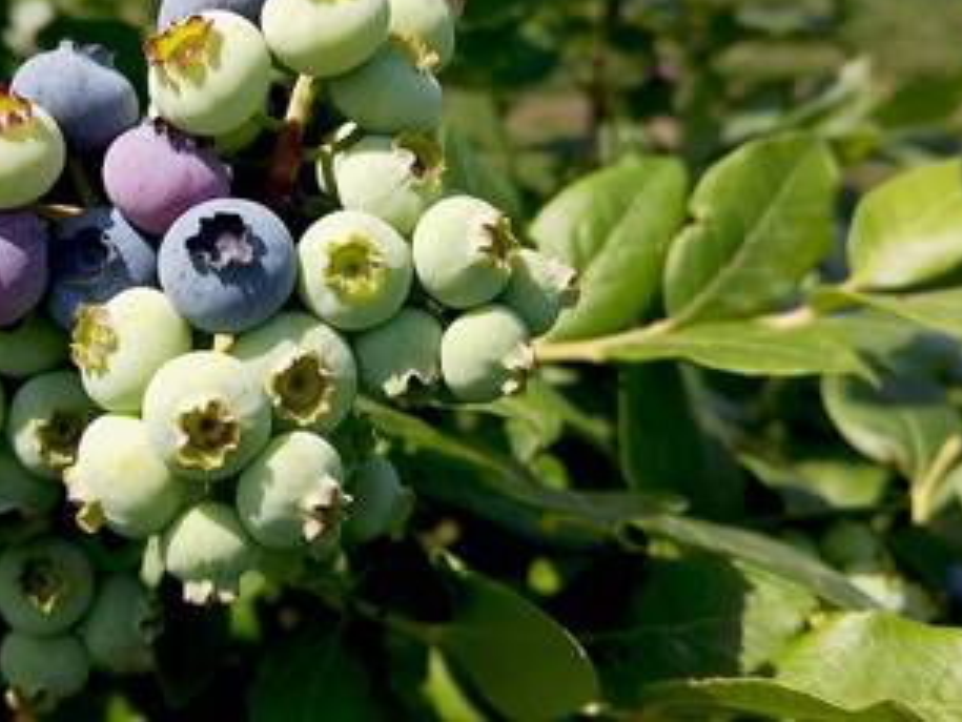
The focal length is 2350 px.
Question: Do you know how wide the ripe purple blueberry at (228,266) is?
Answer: 14 mm

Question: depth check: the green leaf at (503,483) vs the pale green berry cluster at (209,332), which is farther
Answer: the green leaf

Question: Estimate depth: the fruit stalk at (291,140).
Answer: 246 mm

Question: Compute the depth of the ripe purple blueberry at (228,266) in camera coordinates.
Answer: 229 mm

